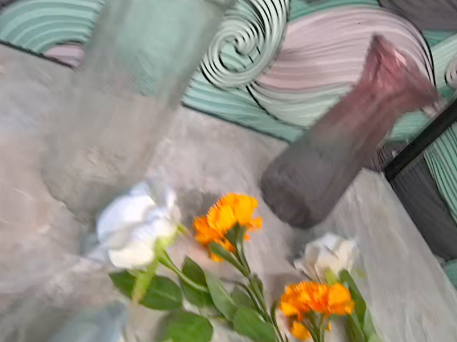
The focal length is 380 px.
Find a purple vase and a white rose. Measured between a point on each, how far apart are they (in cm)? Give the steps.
Purple vase: pixel (309, 177), depth ≈ 46.8 cm
White rose: pixel (331, 252), depth ≈ 42.0 cm
Offset across the image ≈ 8.5 cm
Depth offset = 46.8 − 42.0 = 4.8 cm
Total distance = √(offset across the image² + depth offset²) = √(8.5² + 4.8²) = 9.8 cm
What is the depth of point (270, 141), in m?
0.60
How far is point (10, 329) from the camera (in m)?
0.24
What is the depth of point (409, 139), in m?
0.81
